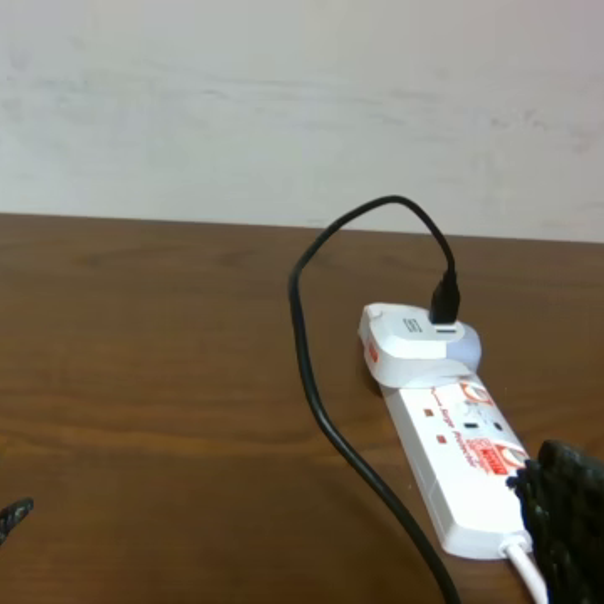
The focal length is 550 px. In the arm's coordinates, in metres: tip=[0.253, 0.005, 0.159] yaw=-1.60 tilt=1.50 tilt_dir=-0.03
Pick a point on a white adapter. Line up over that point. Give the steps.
White adapter: at (467, 453)
Where the gripper would land: below the picture
Gap right in the picture ≈ 0.131 m
Gap up in the picture ≈ 0.162 m
Picture right, in the arm's axes = (cos(yaw), sin(yaw)) = (cos(-1.60), sin(-1.60)) = (-0.029, -1.000)
Picture up, in the arm's axes = (-sin(yaw), cos(yaw)) = (1.000, -0.029)
Move = gap right · picture right + gap up · picture up = 0.131 · (-0.029, -1.000) + 0.162 · (1.000, -0.029) = (0.158, -0.136) m
Goal = tip + move = (0.253, 0.005) + (0.158, -0.136) = (0.411, -0.131) m
Distance to move = √(0.158² + (-0.136)²) = 0.208 m
Already lined up (within 0.02 m)? 0.208 ≥ 0.02, so no
